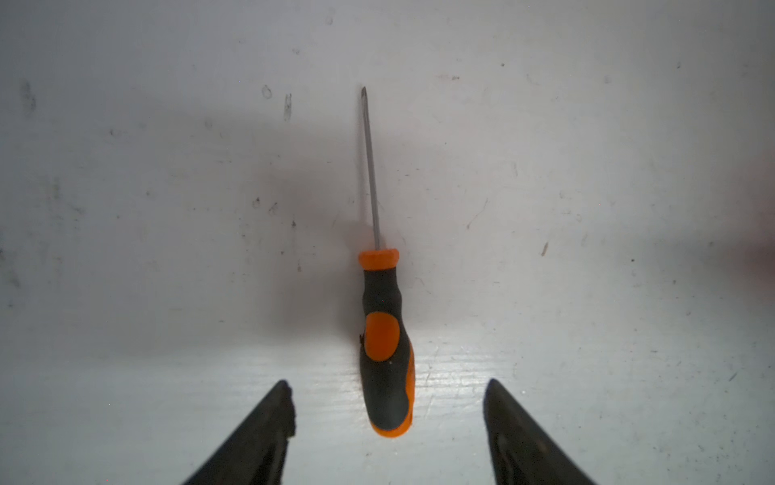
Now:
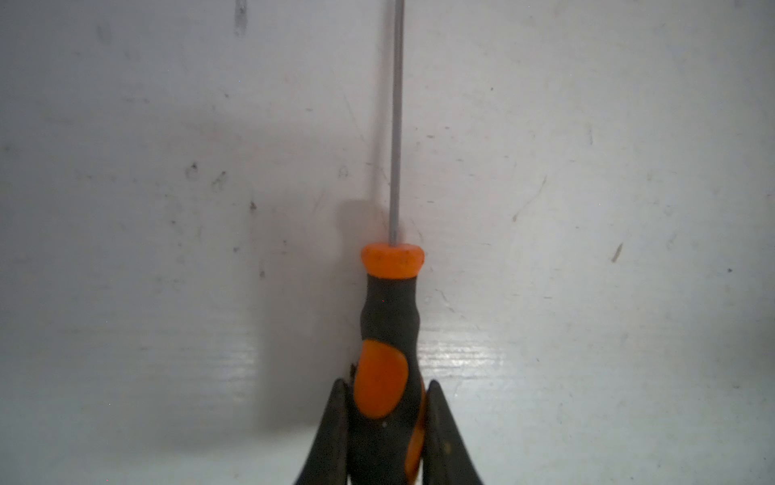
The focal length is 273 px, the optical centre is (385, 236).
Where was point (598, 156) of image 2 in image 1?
[523, 183]
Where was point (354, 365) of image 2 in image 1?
[362, 335]
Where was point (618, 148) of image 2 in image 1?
[536, 177]
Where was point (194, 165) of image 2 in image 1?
[257, 199]
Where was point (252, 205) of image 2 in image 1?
[293, 223]
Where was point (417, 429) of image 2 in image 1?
[405, 365]
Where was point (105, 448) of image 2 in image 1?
[191, 394]
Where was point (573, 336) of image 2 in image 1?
[519, 311]
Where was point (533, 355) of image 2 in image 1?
[491, 326]
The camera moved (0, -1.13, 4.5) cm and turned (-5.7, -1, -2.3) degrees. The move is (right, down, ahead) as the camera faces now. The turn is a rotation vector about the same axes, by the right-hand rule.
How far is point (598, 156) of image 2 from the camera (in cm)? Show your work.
Match in image 1: (523, 183)
Lens distortion: small
Corrected for the turn = (523, 183) rotated by (5.7, 1, 2.3) degrees = (535, 159)
Shift in x = 535 - 598 = -63 px
Pixels from centre = 535 - 385 = 150 px
Depth = (focal length × move right - pixels from centre × move ahead) / shift = (273 × 0 - 150 × 4.5) / (-63) = (0 - 675) / (-63) = -675 / (-63) = 10.7 cm
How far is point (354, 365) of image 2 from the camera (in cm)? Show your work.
Match in image 1: (362, 335)
Lens distortion: small, but non-square pixels can throw off triangulation
Depth by eye ≈ 9.8 cm
